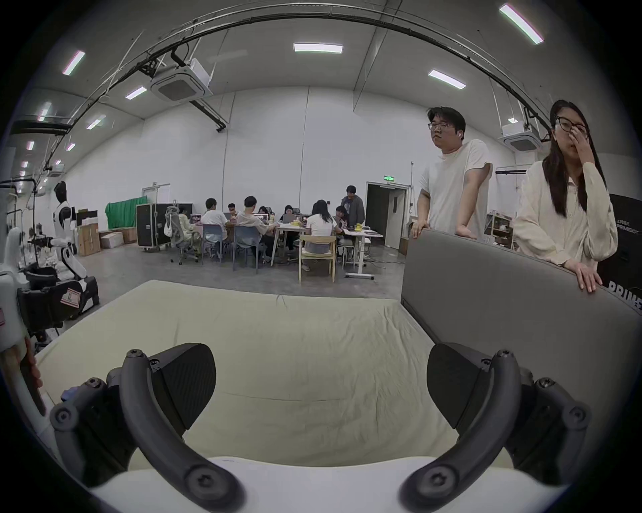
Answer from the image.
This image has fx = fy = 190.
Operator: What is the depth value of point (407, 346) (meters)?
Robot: 0.76 meters
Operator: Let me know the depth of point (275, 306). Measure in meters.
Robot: 1.07 meters
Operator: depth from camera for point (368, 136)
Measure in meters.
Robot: 5.08 meters
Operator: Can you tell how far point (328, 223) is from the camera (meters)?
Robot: 2.78 meters
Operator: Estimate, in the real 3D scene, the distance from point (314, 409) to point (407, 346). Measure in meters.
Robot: 0.52 meters
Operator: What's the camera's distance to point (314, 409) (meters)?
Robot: 0.45 meters
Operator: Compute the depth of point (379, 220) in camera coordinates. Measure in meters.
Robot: 6.72 meters
